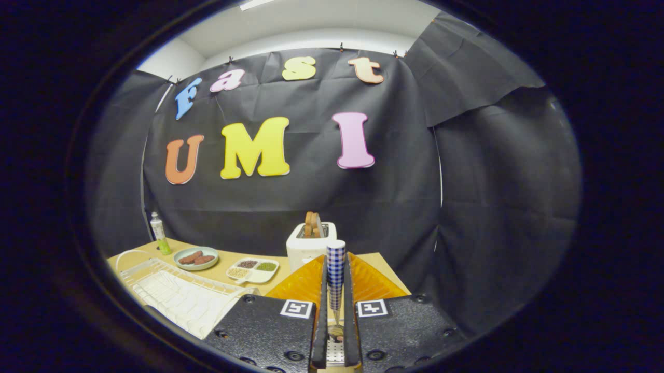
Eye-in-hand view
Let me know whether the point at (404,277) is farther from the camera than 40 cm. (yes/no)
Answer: Yes.
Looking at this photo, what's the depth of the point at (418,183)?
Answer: 72.1 cm.
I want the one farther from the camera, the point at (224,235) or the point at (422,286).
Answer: The point at (422,286).
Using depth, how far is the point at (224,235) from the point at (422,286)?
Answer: 115.0 cm.
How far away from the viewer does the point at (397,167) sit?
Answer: 73.2 cm.
